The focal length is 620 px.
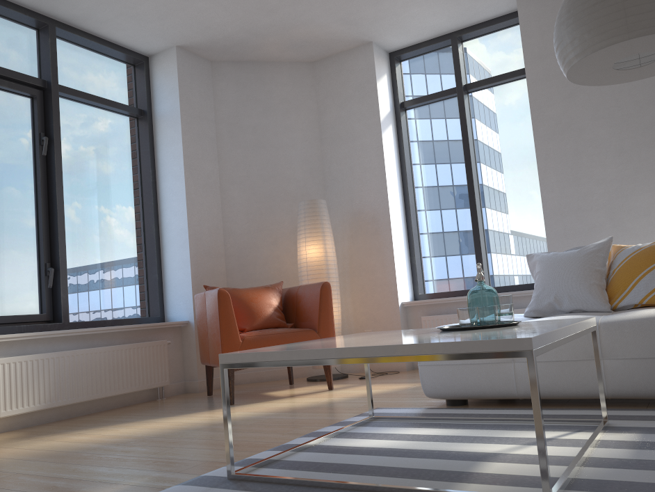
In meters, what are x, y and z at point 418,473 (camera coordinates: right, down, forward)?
(0.30, 0.74, 2.01)

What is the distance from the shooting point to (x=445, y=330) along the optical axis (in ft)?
8.10

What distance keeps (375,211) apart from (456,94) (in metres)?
1.32

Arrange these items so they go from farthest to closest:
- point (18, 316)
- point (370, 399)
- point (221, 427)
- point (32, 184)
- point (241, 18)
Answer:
1. point (241, 18)
2. point (32, 184)
3. point (18, 316)
4. point (221, 427)
5. point (370, 399)

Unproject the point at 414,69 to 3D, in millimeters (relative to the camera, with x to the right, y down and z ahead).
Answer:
(834, -1702, 5977)

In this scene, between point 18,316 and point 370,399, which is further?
point 18,316

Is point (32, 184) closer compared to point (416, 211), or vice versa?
point (32, 184)

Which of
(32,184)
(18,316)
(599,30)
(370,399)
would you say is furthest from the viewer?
(32,184)

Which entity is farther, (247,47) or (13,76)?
(247,47)

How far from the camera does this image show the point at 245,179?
5722 mm

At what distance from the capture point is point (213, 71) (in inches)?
228

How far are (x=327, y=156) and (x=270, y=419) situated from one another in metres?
3.08

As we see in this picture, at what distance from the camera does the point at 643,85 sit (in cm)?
451

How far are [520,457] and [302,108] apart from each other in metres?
4.44

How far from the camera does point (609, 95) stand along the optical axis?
4.63 meters

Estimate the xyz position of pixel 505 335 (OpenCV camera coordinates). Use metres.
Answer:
(0.53, 0.26, 1.84)

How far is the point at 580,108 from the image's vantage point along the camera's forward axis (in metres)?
4.73

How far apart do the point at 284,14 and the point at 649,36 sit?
3.33 metres

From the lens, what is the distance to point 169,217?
17.5ft

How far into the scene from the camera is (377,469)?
6.89 ft

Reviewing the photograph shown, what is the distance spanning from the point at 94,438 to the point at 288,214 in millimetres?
2962

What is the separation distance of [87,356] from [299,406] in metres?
1.58

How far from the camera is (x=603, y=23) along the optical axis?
7.68 ft
